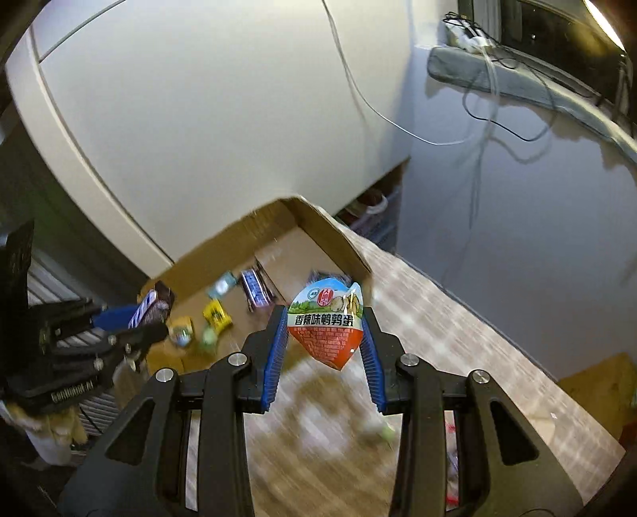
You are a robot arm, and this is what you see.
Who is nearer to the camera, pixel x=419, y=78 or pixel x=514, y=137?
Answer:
pixel x=514, y=137
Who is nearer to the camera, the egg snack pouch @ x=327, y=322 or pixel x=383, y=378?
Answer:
pixel x=383, y=378
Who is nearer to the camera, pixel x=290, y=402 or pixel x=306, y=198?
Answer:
pixel x=290, y=402
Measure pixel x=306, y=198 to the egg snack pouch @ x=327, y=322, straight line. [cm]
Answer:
37.9
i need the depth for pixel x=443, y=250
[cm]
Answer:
76.2
